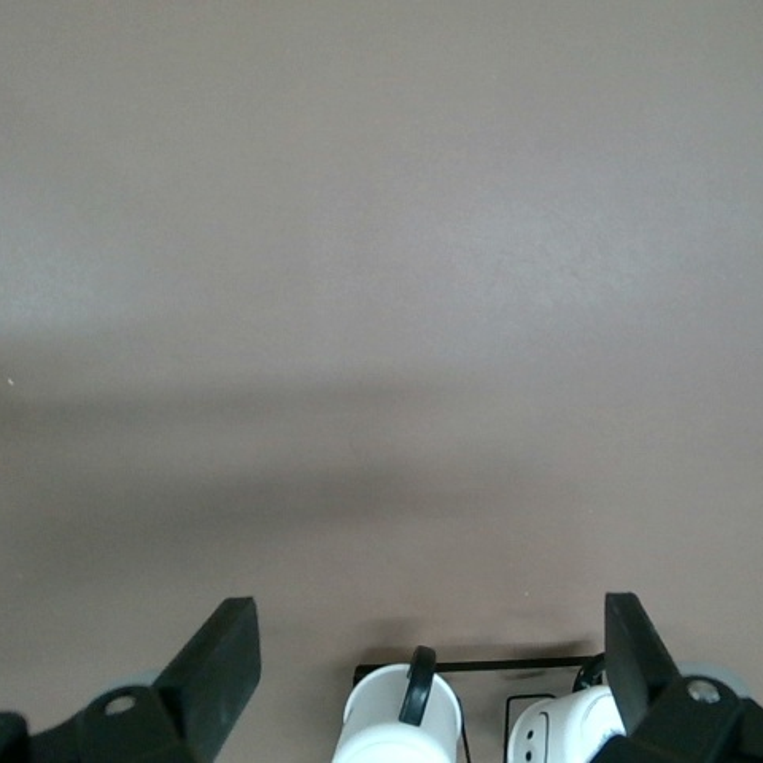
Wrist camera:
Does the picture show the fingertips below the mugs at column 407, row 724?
no
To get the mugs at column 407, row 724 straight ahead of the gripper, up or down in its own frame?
down
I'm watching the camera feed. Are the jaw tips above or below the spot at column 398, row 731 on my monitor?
above
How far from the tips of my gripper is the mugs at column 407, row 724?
31.1 cm
